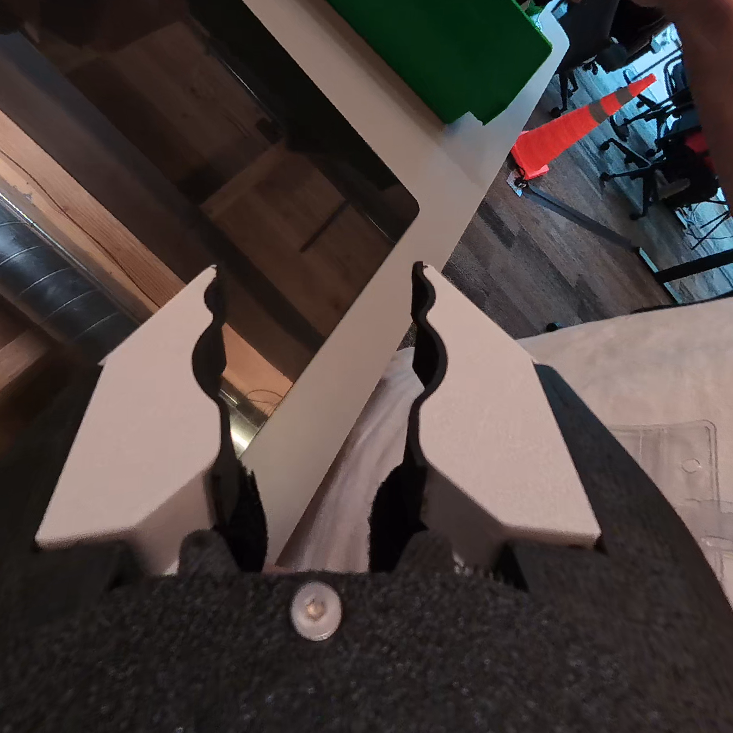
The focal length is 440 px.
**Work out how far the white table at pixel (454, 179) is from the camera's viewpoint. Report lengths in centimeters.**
about 36.4 centimetres

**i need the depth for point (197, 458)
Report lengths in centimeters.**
about 7.2 centimetres

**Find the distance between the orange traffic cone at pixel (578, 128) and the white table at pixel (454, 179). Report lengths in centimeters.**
about 248.1 centimetres

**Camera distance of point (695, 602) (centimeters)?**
about 6.3 centimetres

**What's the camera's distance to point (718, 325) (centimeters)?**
about 23.6 centimetres

